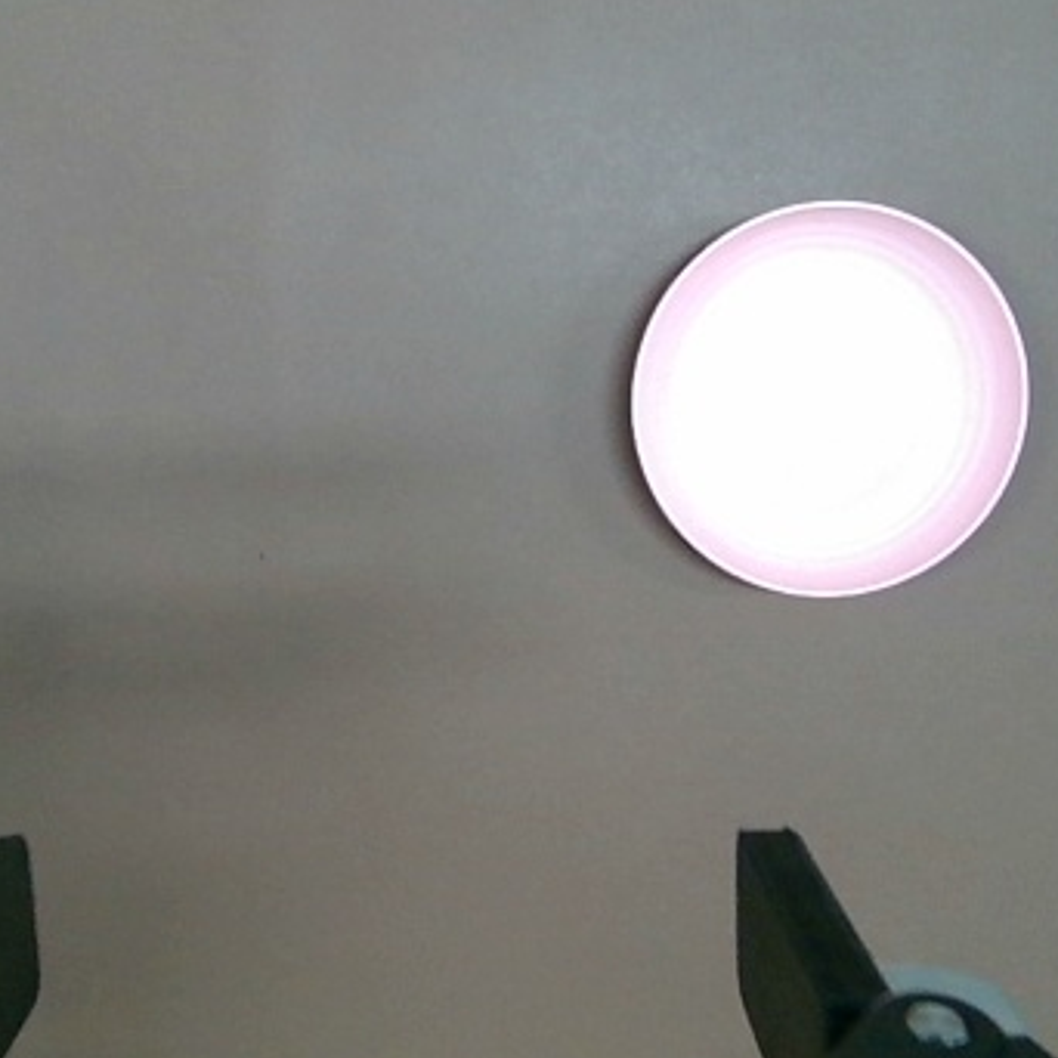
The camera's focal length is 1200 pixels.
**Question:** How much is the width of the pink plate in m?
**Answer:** 0.194

